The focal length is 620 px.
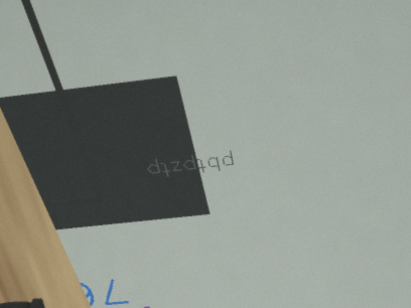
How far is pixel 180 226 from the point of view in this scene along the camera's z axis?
175 millimetres

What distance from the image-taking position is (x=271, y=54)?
142mm

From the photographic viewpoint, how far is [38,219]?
0.581 ft

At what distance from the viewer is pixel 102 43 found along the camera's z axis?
14.4 cm

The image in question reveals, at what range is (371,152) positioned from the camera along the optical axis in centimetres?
15.6

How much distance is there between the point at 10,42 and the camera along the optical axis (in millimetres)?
145

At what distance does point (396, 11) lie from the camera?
0.439 feet

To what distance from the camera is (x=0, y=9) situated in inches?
5.53

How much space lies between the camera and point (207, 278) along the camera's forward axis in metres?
0.19
